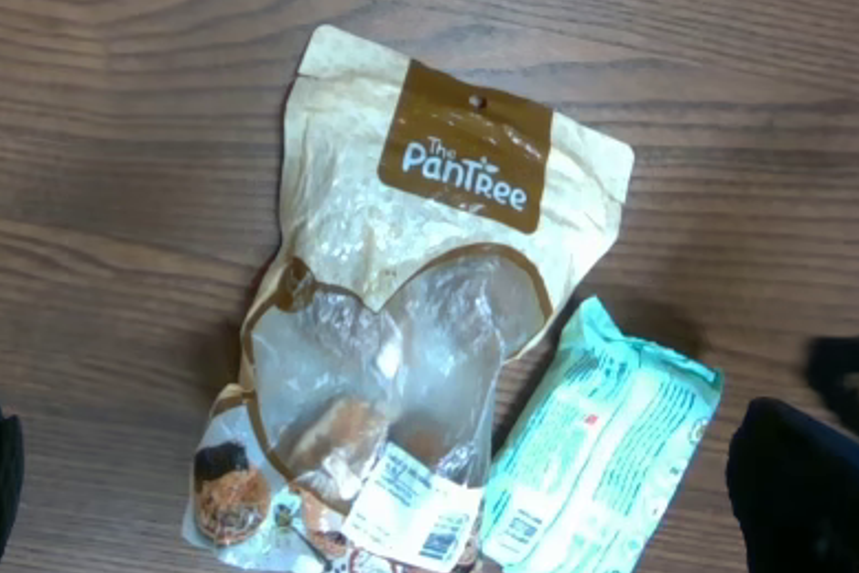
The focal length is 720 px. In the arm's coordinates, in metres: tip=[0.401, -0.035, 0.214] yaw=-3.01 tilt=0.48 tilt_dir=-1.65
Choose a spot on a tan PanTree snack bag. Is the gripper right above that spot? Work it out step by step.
Tan PanTree snack bag: at (454, 190)
Where the gripper would land: (300, 273)
Gap right in the picture ≈ 0.061 m
Gap up in the picture ≈ 0.033 m
Picture right, in the arm's axes = (cos(yaw), sin(yaw)) = (cos(-3.01), sin(-3.01)) = (-0.991, -0.131)
Picture up, in the arm's axes = (-sin(yaw), cos(yaw)) = (0.131, -0.991)
Move = gap right × picture right + gap up × picture up = 0.061 × (-0.991, -0.131) + 0.033 × (0.131, -0.991) = (-0.056, -0.041) m
Target = tip + move = (0.401, -0.035) + (-0.056, -0.041) = (0.345, -0.076) m
Length of the move = √((-0.056)² + (-0.041)²) = 0.069 m
Lined up (within 0.02 m)? 0.069 ≥ 0.02, so no
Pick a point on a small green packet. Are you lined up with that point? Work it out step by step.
Small green packet: at (606, 435)
Where the gripper would land: (300, 273)
Gap right in the picture ≈ 0.131 m
Gap up in the picture ≈ -0.071 m
Picture right, in the arm's axes = (cos(yaw), sin(yaw)) = (cos(-3.01), sin(-3.01)) = (-0.991, -0.131)
Picture up, in the arm's axes = (-sin(yaw), cos(yaw)) = (0.131, -0.991)
Move = gap right × picture right + gap up × picture up = 0.131 × (-0.991, -0.131) + (-0.071) × (0.131, -0.991) = (-0.139, 0.053) m
Target = tip + move = (0.401, -0.035) + (-0.139, 0.053) = (0.262, 0.018) m
Length of the move = √((-0.139)² + 0.053²) = 0.149 m
Lined up (within 0.02 m)? 0.149 ≥ 0.02, so no
